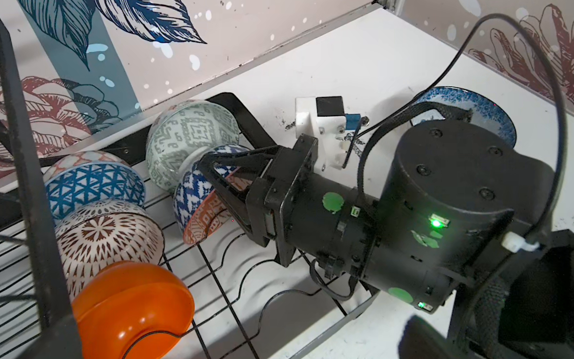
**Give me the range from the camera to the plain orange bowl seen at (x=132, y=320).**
I'd estimate 0.290 metres.

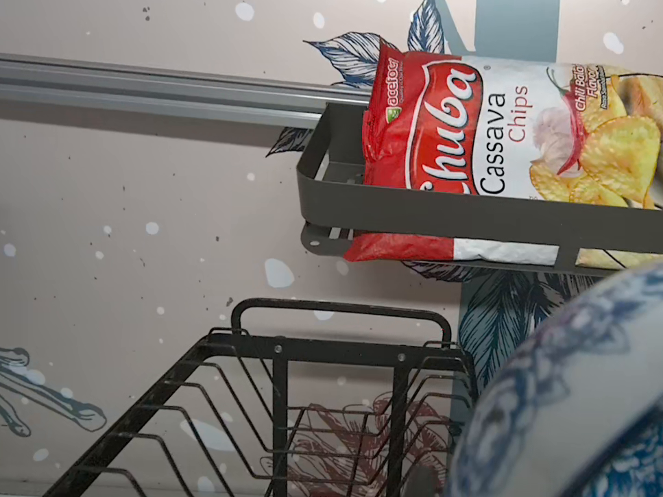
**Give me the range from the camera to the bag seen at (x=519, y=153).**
I'd estimate 0.332 metres.

